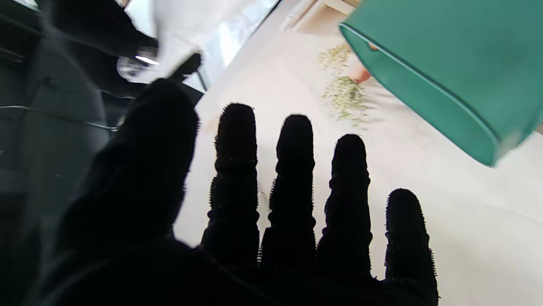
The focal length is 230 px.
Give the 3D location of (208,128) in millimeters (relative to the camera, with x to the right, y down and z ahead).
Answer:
(-329, -141, 1158)

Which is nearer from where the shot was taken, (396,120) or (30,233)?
(396,120)

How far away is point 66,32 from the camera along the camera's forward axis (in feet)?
0.534

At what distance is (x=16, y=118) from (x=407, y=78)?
3389mm

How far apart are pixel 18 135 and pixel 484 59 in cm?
336.3

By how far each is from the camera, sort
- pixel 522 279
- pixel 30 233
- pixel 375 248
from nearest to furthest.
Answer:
pixel 522 279 → pixel 375 248 → pixel 30 233

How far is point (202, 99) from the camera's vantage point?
1.279m

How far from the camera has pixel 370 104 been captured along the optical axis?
2.190ft

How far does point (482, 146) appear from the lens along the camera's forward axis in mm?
291

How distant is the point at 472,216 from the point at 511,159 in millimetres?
136

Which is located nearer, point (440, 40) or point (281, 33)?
point (440, 40)

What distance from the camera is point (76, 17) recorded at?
0.160 meters

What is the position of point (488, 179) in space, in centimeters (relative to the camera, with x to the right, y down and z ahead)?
(43.8, 4.8, 47.0)

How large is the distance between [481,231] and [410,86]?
33.4 cm

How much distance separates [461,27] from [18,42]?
3.963 m

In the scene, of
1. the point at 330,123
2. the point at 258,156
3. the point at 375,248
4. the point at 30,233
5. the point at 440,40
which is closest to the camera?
the point at 440,40

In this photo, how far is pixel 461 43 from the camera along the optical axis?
0.670 ft

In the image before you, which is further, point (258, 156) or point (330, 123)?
point (258, 156)

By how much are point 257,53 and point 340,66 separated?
1.544 ft

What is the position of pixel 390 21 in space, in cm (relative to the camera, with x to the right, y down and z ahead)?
(12.8, -14.9, 25.4)

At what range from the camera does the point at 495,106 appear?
0.186m

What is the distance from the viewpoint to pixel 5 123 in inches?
87.14

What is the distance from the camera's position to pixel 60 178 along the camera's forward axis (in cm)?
222.9
